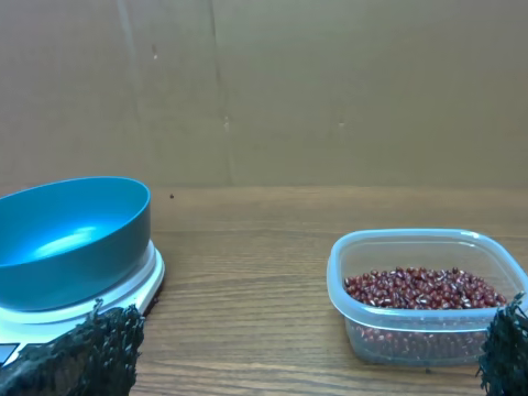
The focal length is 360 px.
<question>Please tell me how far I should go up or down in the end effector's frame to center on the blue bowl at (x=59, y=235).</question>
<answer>Down 13.3 centimetres</answer>
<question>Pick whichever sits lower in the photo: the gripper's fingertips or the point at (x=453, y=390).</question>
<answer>The point at (x=453, y=390)</answer>
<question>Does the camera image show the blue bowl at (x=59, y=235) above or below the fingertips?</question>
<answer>Above</answer>
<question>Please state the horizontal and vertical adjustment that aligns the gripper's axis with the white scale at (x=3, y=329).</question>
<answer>Left 27.4 centimetres and down 16.3 centimetres</answer>
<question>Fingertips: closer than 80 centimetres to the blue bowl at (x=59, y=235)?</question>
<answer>Yes</answer>
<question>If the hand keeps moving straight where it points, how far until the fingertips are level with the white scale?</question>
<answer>Roughly 15.9 centimetres</answer>
